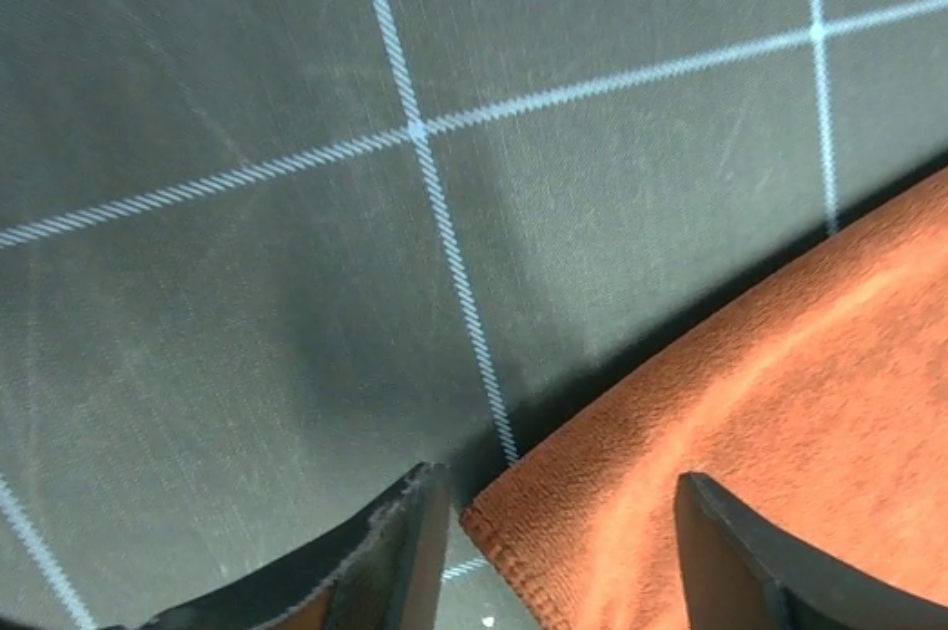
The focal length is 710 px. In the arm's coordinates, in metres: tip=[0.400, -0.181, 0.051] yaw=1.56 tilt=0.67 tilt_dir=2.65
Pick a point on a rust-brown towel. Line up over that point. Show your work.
Rust-brown towel: at (927, 397)
Going straight down, the gripper lands at: (511, 424)
Offset right in the picture ≈ 0.134 m
Offset up in the picture ≈ -0.006 m, after correcting for the viewing angle (in raw pixels, the point is above the landing spot)
Picture right, in the arm's axes = (cos(yaw), sin(yaw)) = (cos(1.56), sin(1.56)) = (0.011, 1.000)
Picture up, in the arm's axes = (-sin(yaw), cos(yaw)) = (-1.000, 0.011)
Move = offset right * picture right + offset up * picture up = 0.134 * (0.011, 1.000) + (-0.006) * (-1.000, 0.011) = (0.007, 0.134) m
Goal = tip + move = (0.400, -0.181) + (0.007, 0.134) = (0.407, -0.047) m
Length of the move = sqrt(0.007^2 + 0.134^2) = 0.134 m
Lined up before moving (within 0.02 m)? 0.134 >= 0.02, so no
